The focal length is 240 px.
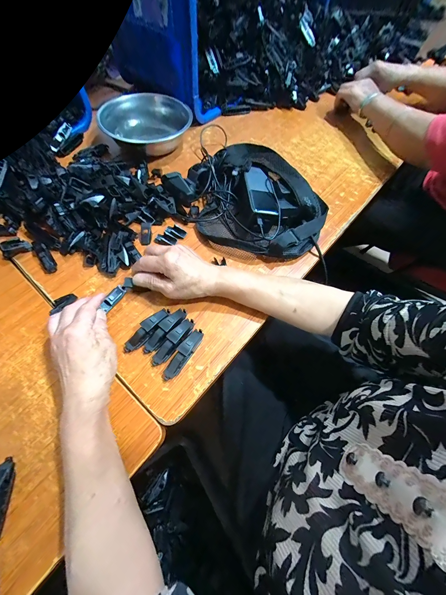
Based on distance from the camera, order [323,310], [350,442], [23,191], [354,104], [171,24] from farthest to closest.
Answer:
[354,104]
[171,24]
[23,191]
[323,310]
[350,442]

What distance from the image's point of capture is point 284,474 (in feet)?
0.913

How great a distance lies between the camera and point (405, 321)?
0.260m

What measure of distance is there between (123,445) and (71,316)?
0.173m

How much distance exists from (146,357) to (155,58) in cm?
70.2

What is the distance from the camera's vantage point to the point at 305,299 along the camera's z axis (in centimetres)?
34.7

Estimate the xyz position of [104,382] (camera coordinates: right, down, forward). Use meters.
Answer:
(-0.138, 0.099, 0.275)

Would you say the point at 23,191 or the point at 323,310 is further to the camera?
the point at 23,191

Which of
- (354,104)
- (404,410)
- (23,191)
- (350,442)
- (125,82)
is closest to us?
(404,410)

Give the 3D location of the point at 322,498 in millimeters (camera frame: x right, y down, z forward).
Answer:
(92, 186, 218)

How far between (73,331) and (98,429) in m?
0.113

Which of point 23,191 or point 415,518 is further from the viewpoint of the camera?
point 23,191

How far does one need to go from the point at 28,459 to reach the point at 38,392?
2.92 inches

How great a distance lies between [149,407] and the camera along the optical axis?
306mm

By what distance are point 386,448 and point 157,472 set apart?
60.8 cm

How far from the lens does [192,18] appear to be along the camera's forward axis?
17.63 inches

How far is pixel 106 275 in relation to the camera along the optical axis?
39.6cm

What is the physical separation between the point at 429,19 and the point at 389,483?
175.4 centimetres

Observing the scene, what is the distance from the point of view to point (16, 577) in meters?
0.235

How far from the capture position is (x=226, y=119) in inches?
24.47

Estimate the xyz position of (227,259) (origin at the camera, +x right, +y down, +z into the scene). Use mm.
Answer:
(8, -69, 426)

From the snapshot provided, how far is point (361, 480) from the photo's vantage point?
0.209 meters

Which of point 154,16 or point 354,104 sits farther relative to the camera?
point 354,104
